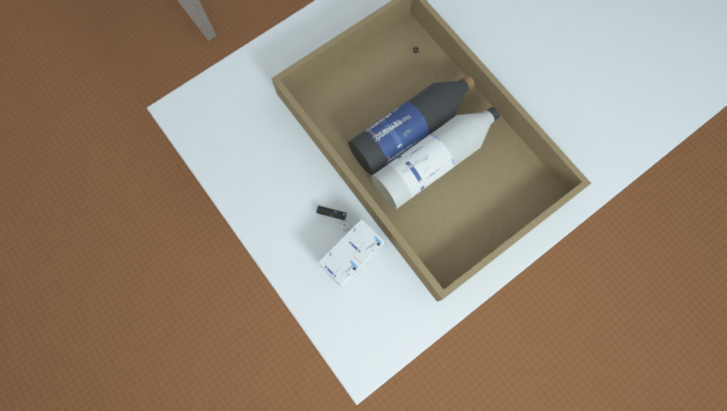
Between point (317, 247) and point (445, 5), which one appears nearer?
point (317, 247)

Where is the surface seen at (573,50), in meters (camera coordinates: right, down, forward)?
(0.509, -0.375, 1.178)

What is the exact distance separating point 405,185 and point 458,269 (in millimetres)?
216

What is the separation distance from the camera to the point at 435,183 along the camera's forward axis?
3.573ft

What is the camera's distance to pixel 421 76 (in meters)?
1.16

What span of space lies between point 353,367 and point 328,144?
0.47 m

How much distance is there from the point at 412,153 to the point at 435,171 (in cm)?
6.2

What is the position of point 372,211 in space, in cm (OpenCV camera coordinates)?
(1.9, 1.2, 101.4)

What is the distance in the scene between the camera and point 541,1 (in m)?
1.21

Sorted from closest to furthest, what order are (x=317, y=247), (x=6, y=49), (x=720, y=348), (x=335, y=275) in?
1. (x=335, y=275)
2. (x=317, y=247)
3. (x=720, y=348)
4. (x=6, y=49)

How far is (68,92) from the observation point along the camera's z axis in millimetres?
2110

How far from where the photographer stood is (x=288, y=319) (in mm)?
1873

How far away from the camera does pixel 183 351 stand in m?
1.84

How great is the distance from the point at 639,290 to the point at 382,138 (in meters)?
1.45

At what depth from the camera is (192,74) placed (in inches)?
84.00

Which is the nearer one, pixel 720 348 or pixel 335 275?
pixel 335 275

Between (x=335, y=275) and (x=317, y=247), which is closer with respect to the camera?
(x=335, y=275)

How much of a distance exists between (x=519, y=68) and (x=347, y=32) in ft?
1.37

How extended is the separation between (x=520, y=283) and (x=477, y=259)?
960mm

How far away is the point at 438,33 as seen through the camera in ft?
3.75

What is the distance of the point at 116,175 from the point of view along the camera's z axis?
201.5cm

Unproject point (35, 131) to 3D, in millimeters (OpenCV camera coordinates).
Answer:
(-1390, -314, 2063)

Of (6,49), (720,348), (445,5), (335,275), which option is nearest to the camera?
(335,275)
